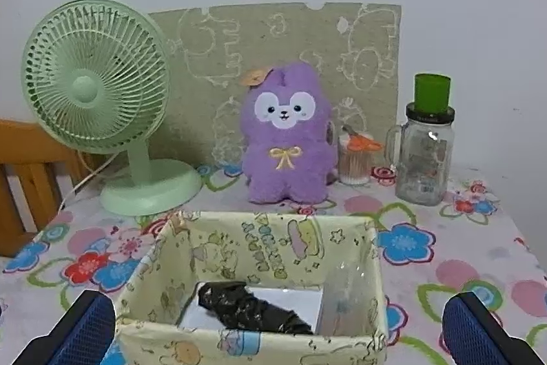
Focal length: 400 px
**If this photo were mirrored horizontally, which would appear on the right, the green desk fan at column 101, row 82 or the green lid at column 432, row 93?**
the green desk fan

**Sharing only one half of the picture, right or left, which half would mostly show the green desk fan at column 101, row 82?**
left

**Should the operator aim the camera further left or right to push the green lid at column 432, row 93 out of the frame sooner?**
left

